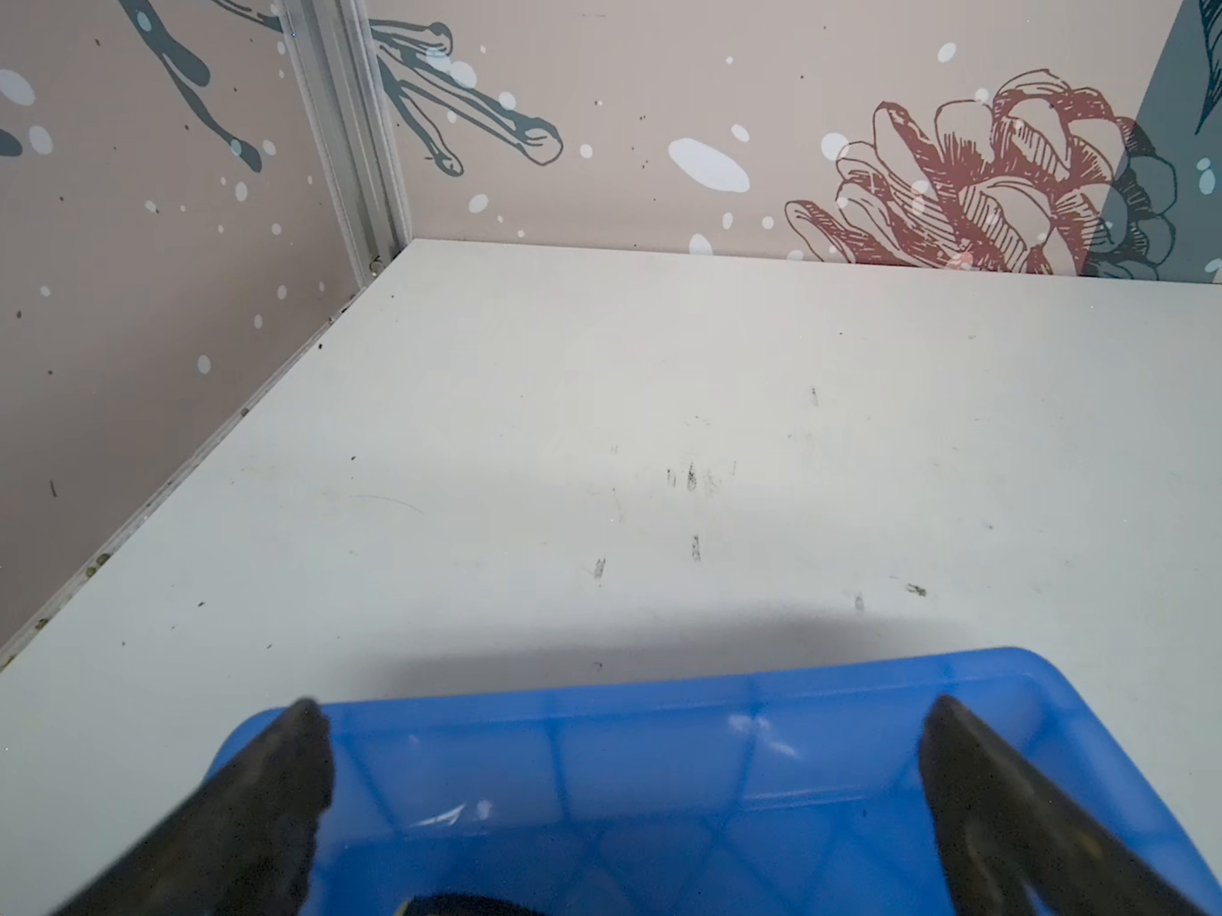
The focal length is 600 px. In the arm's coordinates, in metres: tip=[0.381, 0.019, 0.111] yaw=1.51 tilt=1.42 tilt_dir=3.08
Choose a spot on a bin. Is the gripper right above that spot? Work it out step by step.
Bin: pixel (692, 765)
Where the gripper would land: below the image
Offset right in the image ≈ 0.019 m
Offset up in the image ≈ 0.024 m
Image right, in the arm's axes = (cos(yaw), sin(yaw)) = (cos(1.51), sin(1.51)) = (0.061, 0.998)
Image up, in the arm's axes = (-sin(yaw), cos(yaw)) = (-0.998, 0.061)
Move = offset right × image right + offset up × image up = 0.019 × (0.061, 0.998) + 0.024 × (-0.998, 0.061) = (-0.023, 0.020) m
Target = tip + move = (0.381, 0.019) + (-0.023, 0.020) = (0.358, 0.039) m
Length of the move = √((-0.023)² + 0.020²) = 0.030 m
Lined up (within 0.02 m)? 0.030 ≥ 0.02, so no
